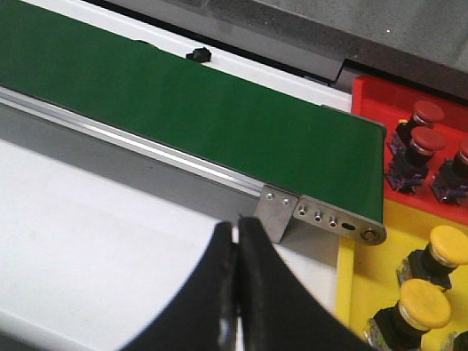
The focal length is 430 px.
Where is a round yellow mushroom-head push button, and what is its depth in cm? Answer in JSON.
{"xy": [452, 246], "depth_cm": 37.2}
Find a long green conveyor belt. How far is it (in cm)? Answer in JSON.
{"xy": [296, 145], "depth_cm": 44.3}
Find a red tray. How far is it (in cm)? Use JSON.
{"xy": [383, 100], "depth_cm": 66.3}
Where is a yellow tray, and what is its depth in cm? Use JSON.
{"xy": [367, 282], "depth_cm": 41.7}
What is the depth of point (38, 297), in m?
0.347
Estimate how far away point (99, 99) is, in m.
0.429
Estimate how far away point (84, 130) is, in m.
0.417
